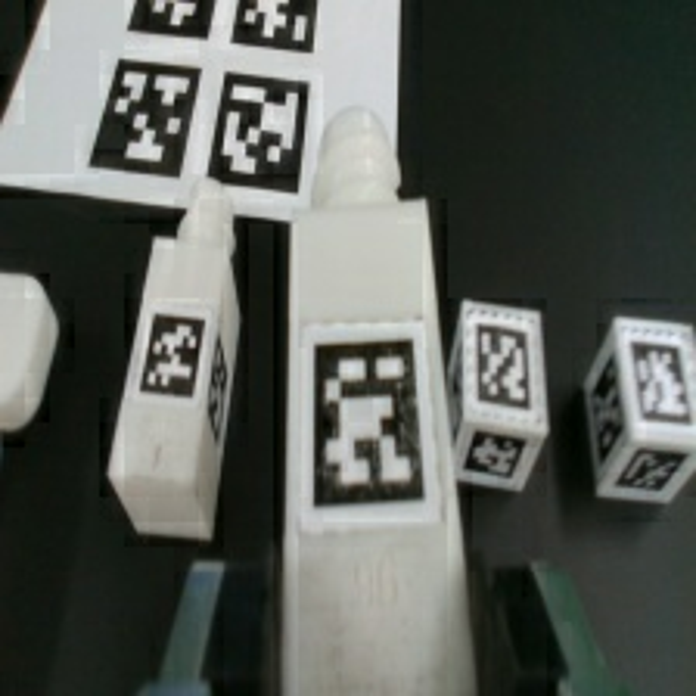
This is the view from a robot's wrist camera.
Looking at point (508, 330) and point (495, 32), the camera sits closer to point (508, 330).
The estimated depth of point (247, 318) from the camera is 22.8 cm.
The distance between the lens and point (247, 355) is 22.2 cm.
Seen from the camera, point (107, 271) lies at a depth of 23.5 cm.
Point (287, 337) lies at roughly 22.6 cm from the camera.
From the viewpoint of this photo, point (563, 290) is 23.8 cm away.
